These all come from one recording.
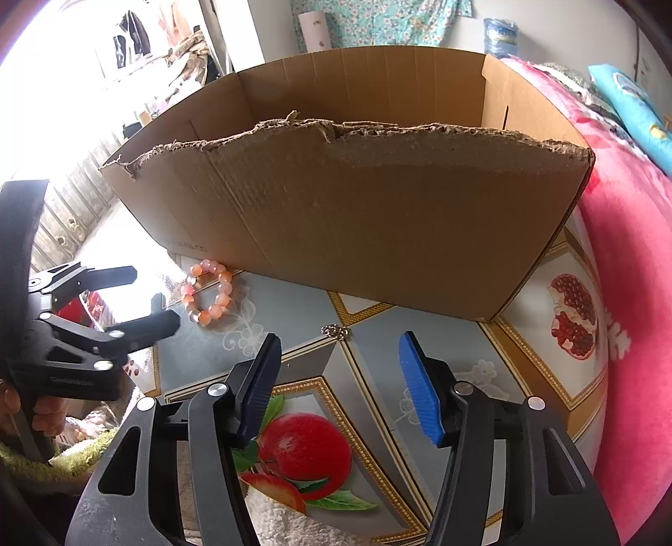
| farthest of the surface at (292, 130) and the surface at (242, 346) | the surface at (242, 346) |
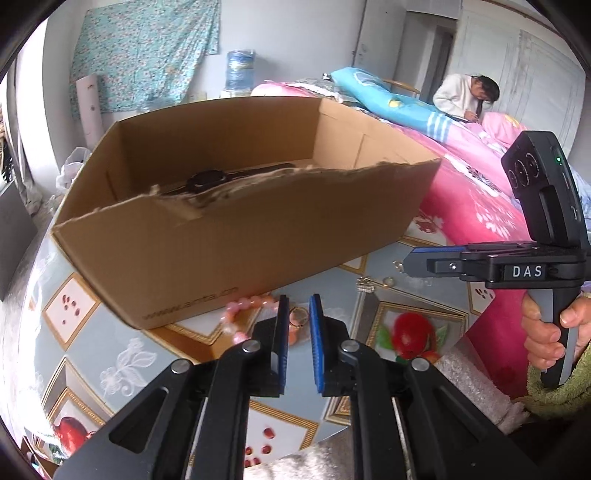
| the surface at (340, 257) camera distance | 8.3 inches |
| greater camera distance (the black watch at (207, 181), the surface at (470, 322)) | the black watch at (207, 181) |
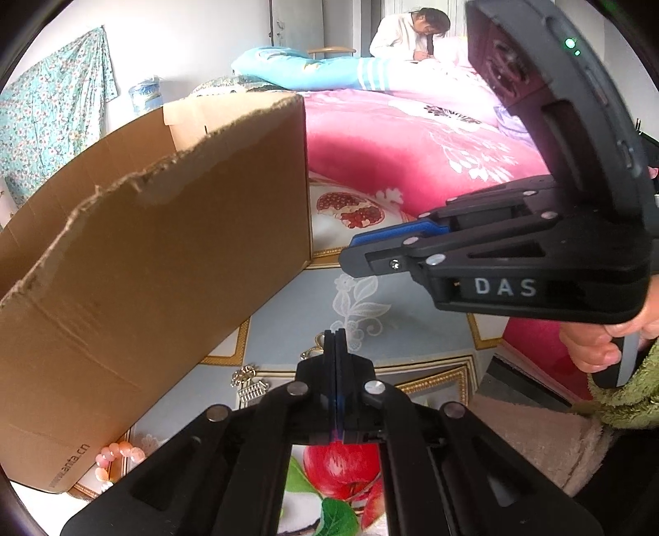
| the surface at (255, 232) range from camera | 4.6 inches |
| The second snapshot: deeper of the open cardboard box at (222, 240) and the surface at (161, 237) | the open cardboard box at (222, 240) |
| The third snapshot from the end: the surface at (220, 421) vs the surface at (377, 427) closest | the surface at (220, 421) |
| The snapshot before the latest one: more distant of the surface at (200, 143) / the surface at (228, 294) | the surface at (200, 143) |
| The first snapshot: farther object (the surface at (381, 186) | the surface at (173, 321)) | the surface at (173, 321) |
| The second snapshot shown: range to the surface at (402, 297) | 8.0 inches |
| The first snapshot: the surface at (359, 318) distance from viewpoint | 6.2 inches |
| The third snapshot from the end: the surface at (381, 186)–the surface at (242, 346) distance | 5.3 inches |
